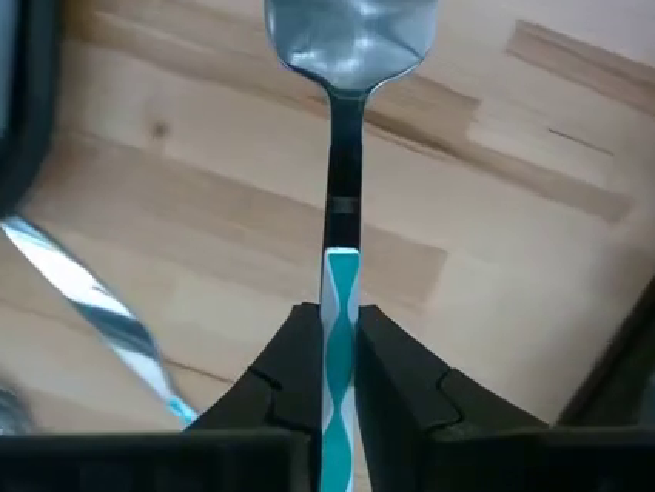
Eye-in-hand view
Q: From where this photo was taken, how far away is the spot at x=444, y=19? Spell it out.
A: Seventeen centimetres.
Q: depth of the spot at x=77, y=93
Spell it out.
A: Eighteen centimetres.
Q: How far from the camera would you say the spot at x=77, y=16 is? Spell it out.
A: Seventeen centimetres.
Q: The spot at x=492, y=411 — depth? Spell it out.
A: Six centimetres.
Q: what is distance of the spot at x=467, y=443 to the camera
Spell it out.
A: Five centimetres.
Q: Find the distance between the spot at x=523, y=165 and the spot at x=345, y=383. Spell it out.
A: Fourteen centimetres.
